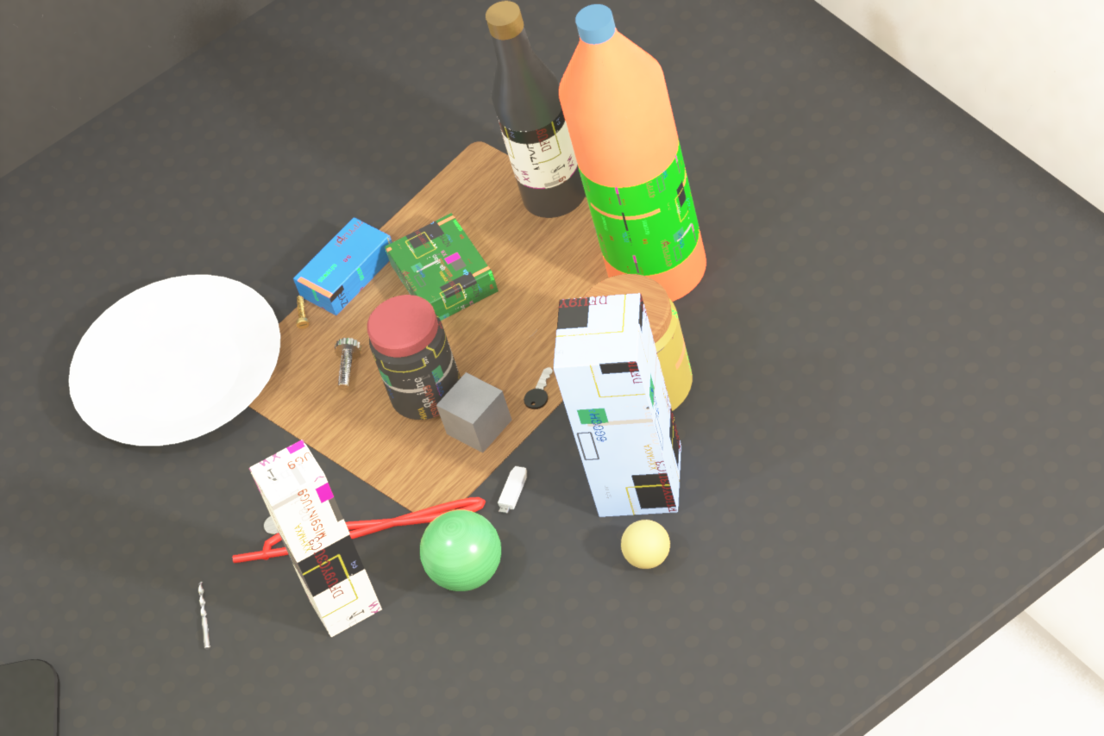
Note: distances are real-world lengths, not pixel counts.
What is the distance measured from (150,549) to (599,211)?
482 mm

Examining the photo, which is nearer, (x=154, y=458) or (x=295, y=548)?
(x=295, y=548)

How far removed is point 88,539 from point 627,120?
596mm

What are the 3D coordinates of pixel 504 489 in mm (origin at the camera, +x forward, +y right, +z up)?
(2421, -40, -103)

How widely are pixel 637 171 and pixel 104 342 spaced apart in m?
0.539

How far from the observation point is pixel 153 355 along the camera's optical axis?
2.598 m

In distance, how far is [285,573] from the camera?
242.0 cm

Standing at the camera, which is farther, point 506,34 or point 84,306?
point 84,306

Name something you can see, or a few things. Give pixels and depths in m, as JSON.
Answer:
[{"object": "box", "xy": [442, 266], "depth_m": 2.564}, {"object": "ball", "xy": [460, 550], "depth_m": 2.324}]

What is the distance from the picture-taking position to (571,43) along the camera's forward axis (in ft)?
9.035

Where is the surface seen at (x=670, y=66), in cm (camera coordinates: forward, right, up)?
(270.8, 11.2, 28.4)

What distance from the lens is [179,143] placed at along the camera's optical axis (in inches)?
109.14

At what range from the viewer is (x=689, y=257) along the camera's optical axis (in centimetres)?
250.1

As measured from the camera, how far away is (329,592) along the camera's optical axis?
2.329 m

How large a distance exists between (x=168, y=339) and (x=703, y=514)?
54.7 cm

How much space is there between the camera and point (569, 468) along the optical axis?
2431 millimetres

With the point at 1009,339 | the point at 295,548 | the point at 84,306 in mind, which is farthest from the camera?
the point at 84,306

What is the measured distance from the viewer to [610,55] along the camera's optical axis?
232.7 centimetres
